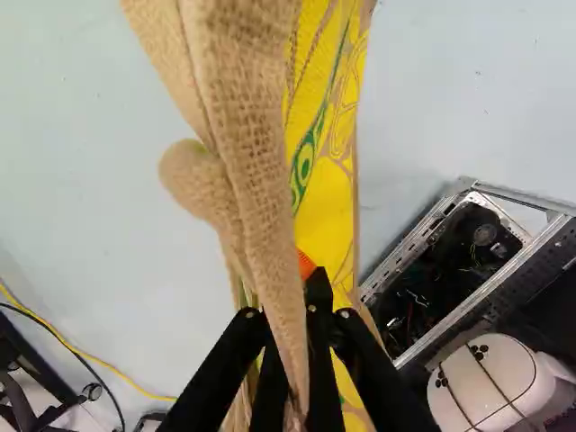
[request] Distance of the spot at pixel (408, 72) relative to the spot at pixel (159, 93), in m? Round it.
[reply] The real-world distance between the spot at pixel (159, 93) and the spot at pixel (408, 72) is approximately 0.60 m.
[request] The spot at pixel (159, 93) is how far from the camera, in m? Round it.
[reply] Seen from the camera, the spot at pixel (159, 93) lies at a depth of 0.53 m.
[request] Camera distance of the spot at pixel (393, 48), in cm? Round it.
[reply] The spot at pixel (393, 48) sits 49 cm from the camera.
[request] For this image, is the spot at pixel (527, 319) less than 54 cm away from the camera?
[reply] Yep.
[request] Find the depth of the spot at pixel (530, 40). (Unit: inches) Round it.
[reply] The distance from the camera to the spot at pixel (530, 40) is 18 in.
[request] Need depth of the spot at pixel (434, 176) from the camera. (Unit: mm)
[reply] The z-distance from the camera to the spot at pixel (434, 176) is 586 mm.
